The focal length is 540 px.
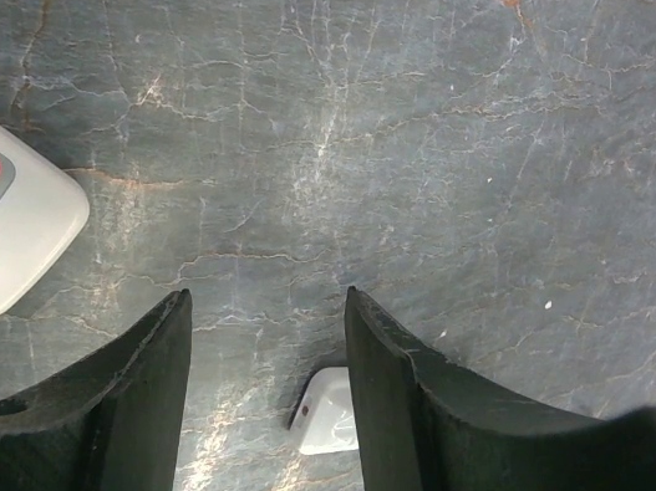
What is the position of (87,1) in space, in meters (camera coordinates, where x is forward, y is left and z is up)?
(0.152, 0.072, 0.073)

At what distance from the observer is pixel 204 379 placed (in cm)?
24.2

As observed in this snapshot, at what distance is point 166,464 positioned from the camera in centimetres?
11.0

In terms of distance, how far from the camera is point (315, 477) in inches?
12.74

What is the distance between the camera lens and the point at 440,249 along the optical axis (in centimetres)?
29.3

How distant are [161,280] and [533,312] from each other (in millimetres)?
265

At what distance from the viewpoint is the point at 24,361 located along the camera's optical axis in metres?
0.189

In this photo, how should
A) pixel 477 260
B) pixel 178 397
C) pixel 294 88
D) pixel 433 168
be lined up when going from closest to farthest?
pixel 178 397, pixel 294 88, pixel 433 168, pixel 477 260

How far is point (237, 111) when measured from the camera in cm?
19.3

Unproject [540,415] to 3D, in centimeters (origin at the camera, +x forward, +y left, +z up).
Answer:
(7.3, -2.7, -2.2)

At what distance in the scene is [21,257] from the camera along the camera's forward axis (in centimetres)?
15.8

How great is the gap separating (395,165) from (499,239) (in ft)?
0.336

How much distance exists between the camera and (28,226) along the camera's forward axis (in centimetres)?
15.5

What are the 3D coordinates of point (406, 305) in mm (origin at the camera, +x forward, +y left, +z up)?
(298, -42, -32)

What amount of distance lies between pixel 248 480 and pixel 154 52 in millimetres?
227

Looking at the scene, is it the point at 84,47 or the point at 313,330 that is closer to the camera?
the point at 84,47

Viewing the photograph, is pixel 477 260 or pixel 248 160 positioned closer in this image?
pixel 248 160

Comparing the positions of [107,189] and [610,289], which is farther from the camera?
[610,289]

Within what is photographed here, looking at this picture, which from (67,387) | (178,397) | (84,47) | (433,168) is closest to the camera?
(67,387)

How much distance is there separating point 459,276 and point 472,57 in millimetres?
122

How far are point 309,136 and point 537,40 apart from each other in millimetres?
129

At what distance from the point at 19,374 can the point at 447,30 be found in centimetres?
22.1

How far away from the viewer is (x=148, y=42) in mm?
166
